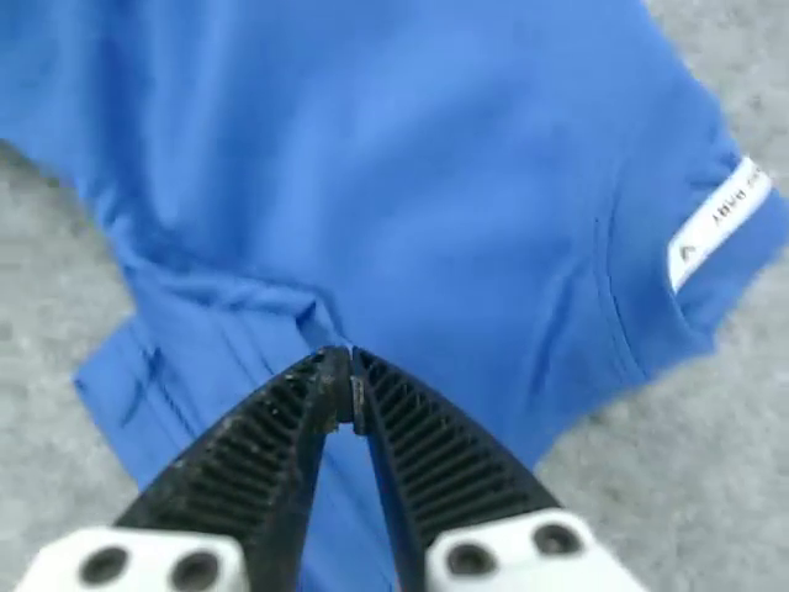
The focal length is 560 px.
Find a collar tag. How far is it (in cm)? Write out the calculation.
Location: (721, 217)
Edges: (668, 275), (761, 170)
Size in the image = sqrt((761 - 668)^2 + (275 - 170)^2) = 140 px
True size ≈ 4.7 cm
Distance from the camera = focal length * true size / size in the image = 560 * 4.7 / 140 = 18.8 cm
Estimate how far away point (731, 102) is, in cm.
19.3
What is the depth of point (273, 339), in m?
0.160
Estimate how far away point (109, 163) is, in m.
0.147
